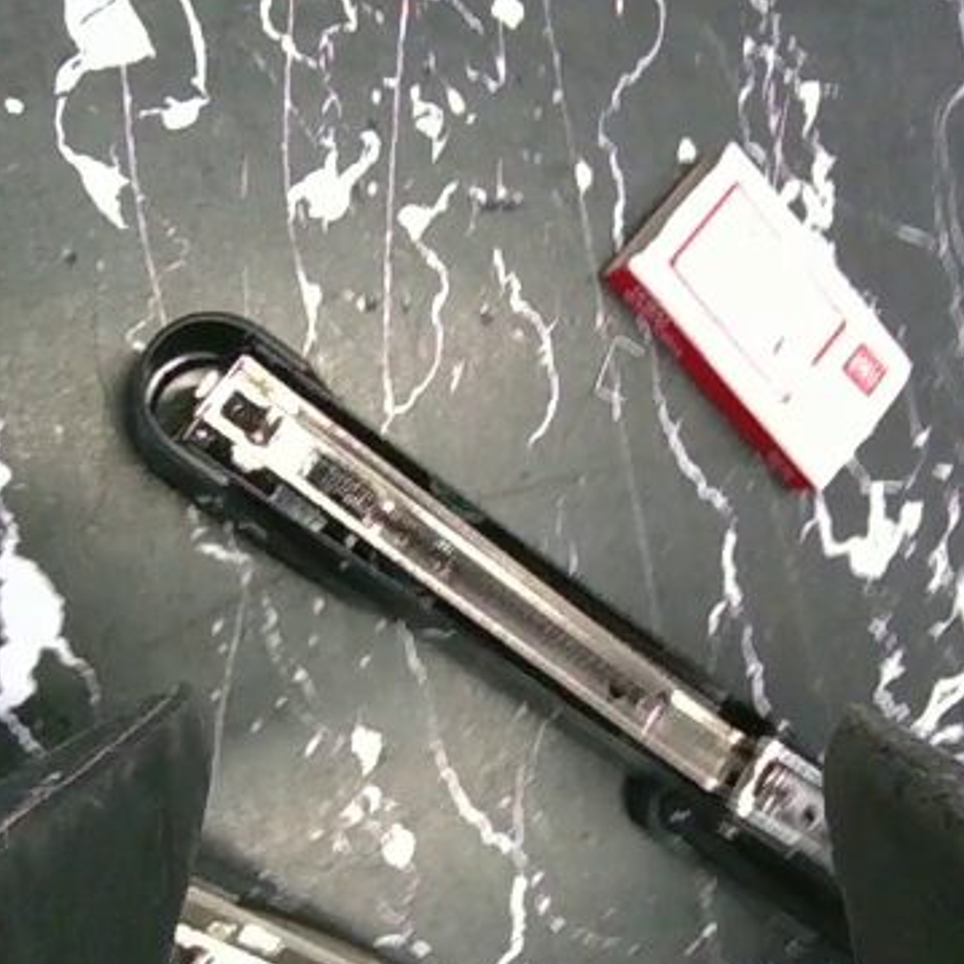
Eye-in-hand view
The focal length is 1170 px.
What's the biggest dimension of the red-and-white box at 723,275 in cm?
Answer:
7.1 cm
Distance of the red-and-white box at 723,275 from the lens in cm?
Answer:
24.8 cm
